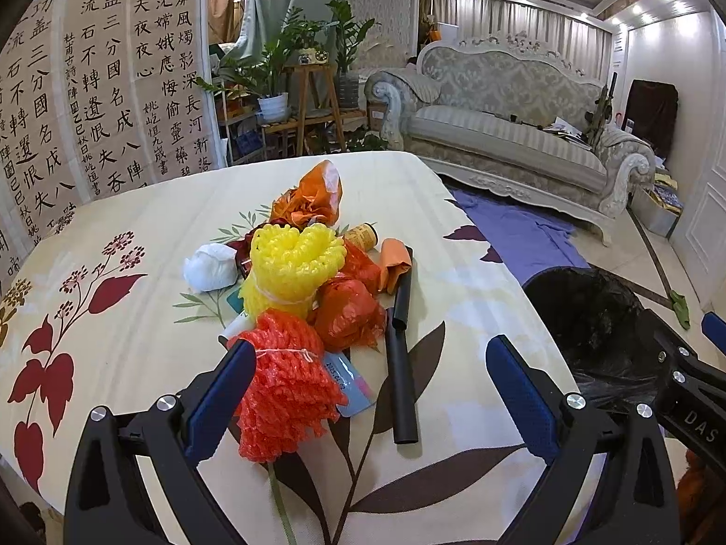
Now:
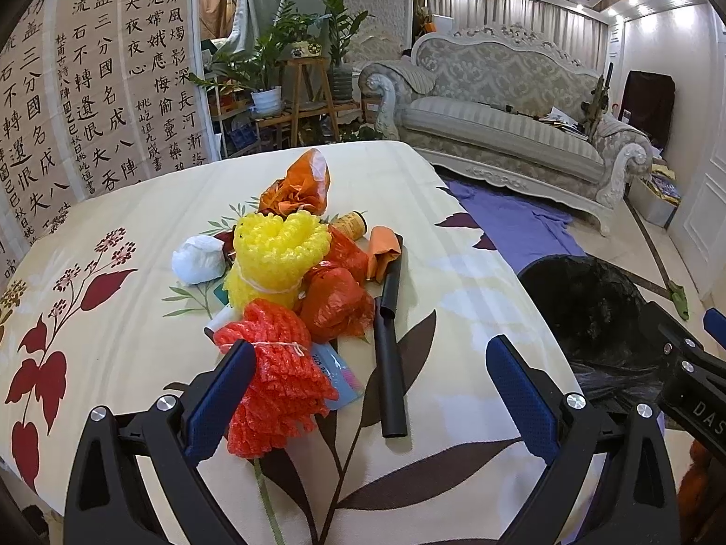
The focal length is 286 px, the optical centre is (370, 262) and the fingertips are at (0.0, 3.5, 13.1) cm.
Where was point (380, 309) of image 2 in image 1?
[393, 320]
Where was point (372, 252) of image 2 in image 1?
[384, 265]
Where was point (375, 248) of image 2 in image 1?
[387, 261]
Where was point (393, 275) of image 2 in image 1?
[404, 287]
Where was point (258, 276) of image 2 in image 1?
[273, 288]
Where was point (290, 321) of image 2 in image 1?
[300, 329]
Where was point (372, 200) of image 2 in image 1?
[381, 211]
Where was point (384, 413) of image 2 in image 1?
[396, 420]
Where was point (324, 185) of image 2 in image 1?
[336, 197]
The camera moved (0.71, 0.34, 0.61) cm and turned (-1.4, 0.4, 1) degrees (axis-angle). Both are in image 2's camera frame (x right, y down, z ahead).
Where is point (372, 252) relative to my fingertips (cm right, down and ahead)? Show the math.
Match in image 1: (384, 265)
Lens distortion: small
Corrected for the turn = (384, 265) rotated by (1.4, -0.4, -1) degrees = (382, 258)
Shift in x = 382 - 372 = 10 px
Pixels from centre = 382 - 370 = 12 px
Depth = (focal length * move right - pixels from centre * move ahead) / shift = (286 * 0.71 - 12 * 0.61) / 10 = (203.06 - 7.32) / 10 = 195.74 / 10 = 19.6 cm
Right of the camera = (x - centre x) * depth / focal length = (372 - 370) * 19.6 / 286 = 0.1 cm
Down from the camera = (y - centre y) * depth / focal length = (252 - 262) * 19.6 / 286 = -0.7 cm
From the fingertips = (right, down, depth) - fingertips = (0.1, -0.7, 19.6) - (0.0, 3.5, 13.1) = (0.1, -4.2, 6.5) cm
If I closed now, would that point be between the fingertips? no
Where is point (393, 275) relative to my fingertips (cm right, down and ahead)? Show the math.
Match in image 1: (404, 287)
Lens distortion: small
Corrected for the turn = (404, 287) rotated by (1.4, -0.4, -1) degrees = (402, 279)
Shift in x = 402 - 393 = 9 px, too small to triangulate
Depth by eye ≈ 20.0 cm
Right of the camera = (x - centre x) * depth / focal length = (393 - 370) * 20.0 / 286 = 1.6 cm
Down from the camera = (y - centre y) * depth / focal length = (275 - 262) * 20.0 / 286 = 0.9 cm
From the fingertips = (right, down, depth) - fingertips = (1.6, 0.9, 20.0) - (0.0, 3.5, 13.1) = (1.6, -2.6, 6.9) cm
If I closed now, would that point be between the fingertips? no
